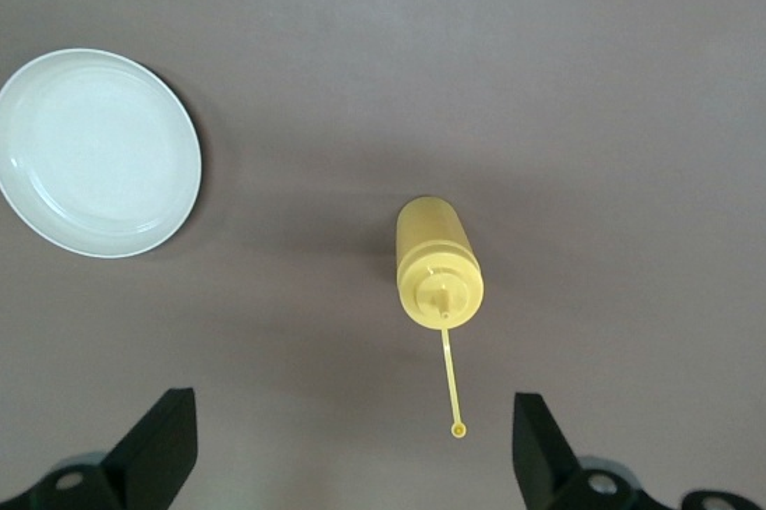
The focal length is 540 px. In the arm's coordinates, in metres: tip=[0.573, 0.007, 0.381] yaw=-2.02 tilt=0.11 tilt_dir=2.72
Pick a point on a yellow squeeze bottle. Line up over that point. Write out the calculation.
Yellow squeeze bottle: pixel (439, 273)
Going straight down, the gripper lands at: (378, 183)
Gap right in the picture ~ 0.044 m
Gap up in the picture ~ -0.034 m
Picture right, in the arm's axes = (cos(yaw), sin(yaw)) = (cos(-2.02), sin(-2.02)) = (-0.434, -0.901)
Picture up, in the arm's axes = (-sin(yaw), cos(yaw)) = (0.901, -0.434)
Move = gap right * picture right + gap up * picture up = 0.044 * (-0.434, -0.901) + (-0.034) * (0.901, -0.434) = (-0.050, -0.025) m
Target = tip + move = (0.573, 0.007) + (-0.050, -0.025) = (0.523, -0.018) m
Distance to move = sqrt((-0.050)**2 + (-0.025)**2) = 0.056 m
Lined up to begin with (within 0.02 m)? 0.056 >= 0.02, so no
